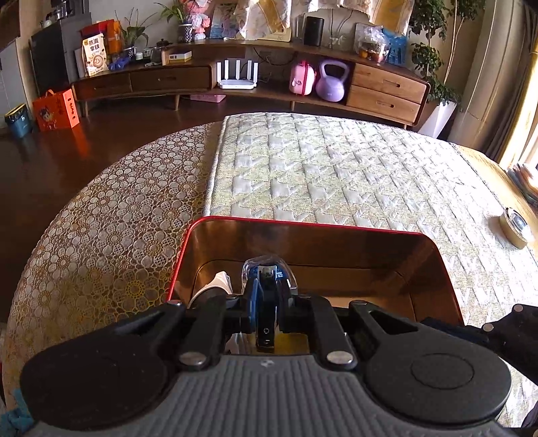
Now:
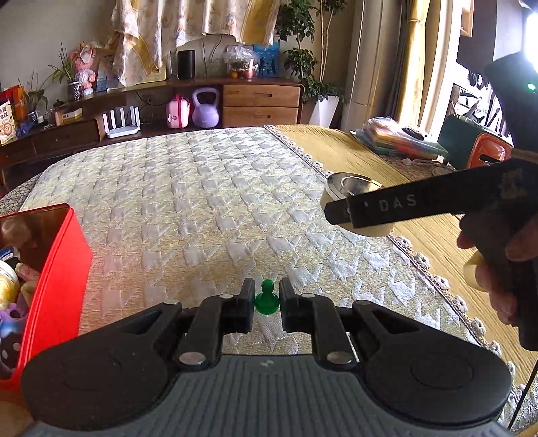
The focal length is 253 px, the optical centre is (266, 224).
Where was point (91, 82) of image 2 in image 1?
[205, 28]
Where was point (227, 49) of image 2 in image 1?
[356, 26]
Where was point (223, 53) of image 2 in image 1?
[352, 29]
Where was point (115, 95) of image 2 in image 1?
[231, 46]
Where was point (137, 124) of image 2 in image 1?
[253, 79]
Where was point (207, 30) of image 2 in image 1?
[341, 3]
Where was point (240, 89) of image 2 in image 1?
[372, 72]
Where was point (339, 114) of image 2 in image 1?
[452, 118]
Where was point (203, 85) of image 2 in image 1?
[332, 57]
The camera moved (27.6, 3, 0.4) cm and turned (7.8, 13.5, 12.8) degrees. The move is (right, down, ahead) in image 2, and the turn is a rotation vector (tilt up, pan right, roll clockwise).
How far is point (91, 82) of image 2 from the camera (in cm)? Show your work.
Match in image 1: (205, 28)
Lens distortion: too large to triangulate
Estimated depth ≈ 127.3 cm
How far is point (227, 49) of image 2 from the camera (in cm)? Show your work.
Match in image 1: (356, 26)
Lens distortion: too large to triangulate
Estimated depth ≈ 145.3 cm
